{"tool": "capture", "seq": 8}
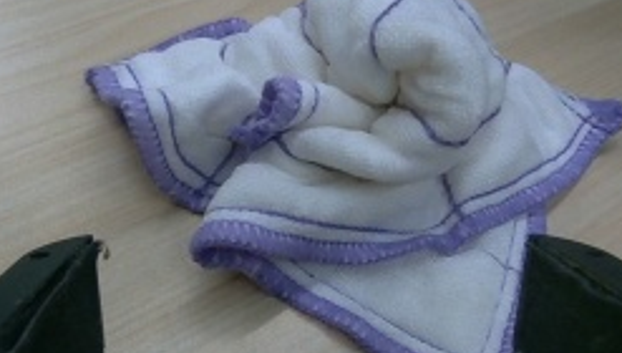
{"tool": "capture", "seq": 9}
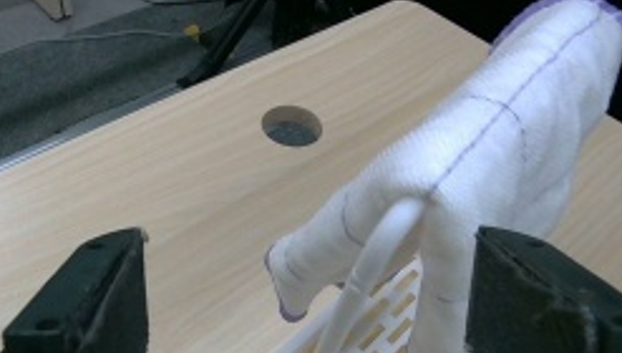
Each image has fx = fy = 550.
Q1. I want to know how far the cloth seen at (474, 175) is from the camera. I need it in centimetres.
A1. 13.8

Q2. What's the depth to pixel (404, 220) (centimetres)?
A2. 14.0

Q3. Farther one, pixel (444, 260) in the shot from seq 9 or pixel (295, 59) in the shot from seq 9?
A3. pixel (295, 59) in the shot from seq 9

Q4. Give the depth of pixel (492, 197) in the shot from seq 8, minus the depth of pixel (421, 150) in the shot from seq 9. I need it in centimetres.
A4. 2.5

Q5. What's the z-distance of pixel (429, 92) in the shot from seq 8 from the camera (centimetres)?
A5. 14.0

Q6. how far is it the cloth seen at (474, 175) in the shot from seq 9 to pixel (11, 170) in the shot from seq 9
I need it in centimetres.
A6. 33.5

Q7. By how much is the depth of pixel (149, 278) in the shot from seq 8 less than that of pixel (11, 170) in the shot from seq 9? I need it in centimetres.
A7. 22.8

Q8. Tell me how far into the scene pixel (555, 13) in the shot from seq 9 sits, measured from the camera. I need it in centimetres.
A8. 20.1

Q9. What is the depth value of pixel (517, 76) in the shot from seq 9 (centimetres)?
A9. 16.7

